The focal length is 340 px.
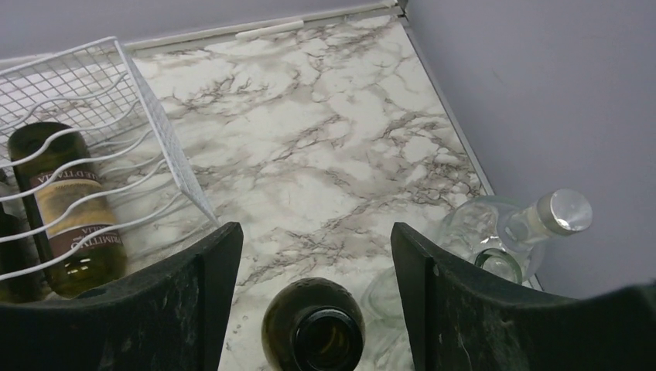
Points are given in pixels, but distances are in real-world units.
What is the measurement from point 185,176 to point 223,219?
0.325 ft

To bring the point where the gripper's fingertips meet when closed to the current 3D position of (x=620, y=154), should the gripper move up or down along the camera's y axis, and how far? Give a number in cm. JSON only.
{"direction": "up", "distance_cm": 5.4}

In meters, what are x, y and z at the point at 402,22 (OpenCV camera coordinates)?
(0.135, -0.305, 0.618)

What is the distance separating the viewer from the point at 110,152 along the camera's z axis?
466 millimetres

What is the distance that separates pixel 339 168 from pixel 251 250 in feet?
0.548

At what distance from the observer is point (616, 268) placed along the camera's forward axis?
381mm

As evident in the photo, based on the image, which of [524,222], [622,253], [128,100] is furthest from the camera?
[128,100]

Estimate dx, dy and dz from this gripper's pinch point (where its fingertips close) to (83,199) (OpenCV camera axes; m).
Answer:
(-0.235, -0.007, 0.174)

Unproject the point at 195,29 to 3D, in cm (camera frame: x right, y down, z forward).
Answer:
(-22.5, -26.5, 55.8)

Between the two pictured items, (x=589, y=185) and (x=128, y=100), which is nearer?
(x=589, y=185)

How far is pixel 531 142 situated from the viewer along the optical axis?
452 millimetres

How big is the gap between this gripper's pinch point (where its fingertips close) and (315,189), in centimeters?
32.4

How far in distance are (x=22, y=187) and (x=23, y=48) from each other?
11.12 inches

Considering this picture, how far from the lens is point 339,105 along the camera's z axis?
0.527m

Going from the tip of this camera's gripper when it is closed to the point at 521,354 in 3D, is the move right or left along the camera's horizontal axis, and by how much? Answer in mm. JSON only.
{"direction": "right", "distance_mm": 37}

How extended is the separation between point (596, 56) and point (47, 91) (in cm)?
71.3

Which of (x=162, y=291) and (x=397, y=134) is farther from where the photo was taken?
(x=397, y=134)

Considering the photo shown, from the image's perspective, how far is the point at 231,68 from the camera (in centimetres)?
53.7

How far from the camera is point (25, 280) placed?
0.352 metres

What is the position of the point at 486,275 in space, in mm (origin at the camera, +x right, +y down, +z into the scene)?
(41, 23, 88)

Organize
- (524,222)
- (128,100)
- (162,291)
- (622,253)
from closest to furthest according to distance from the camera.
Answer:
(162,291) < (524,222) < (622,253) < (128,100)

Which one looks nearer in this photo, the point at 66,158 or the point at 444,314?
the point at 444,314

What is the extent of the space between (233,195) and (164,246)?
0.351 feet

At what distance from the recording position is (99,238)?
1.171 ft

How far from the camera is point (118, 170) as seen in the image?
0.457m

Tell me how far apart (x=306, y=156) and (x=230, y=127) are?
4.81 inches

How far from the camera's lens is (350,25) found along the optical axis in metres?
0.592
